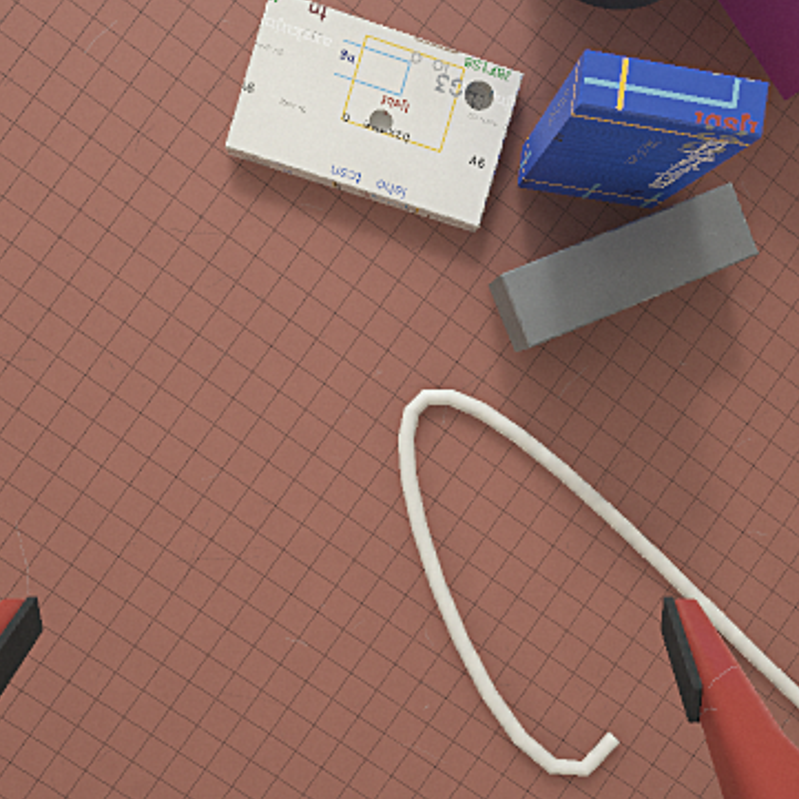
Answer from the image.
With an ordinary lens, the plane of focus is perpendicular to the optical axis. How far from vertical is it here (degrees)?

88°.

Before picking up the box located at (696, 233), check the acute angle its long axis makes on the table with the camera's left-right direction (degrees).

22°.

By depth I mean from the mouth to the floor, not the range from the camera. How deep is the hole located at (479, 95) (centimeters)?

1.0 cm.

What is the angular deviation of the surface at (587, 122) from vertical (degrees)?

0°.

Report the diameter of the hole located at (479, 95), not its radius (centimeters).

1.1 cm.

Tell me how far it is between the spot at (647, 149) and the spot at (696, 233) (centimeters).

6.1 cm.

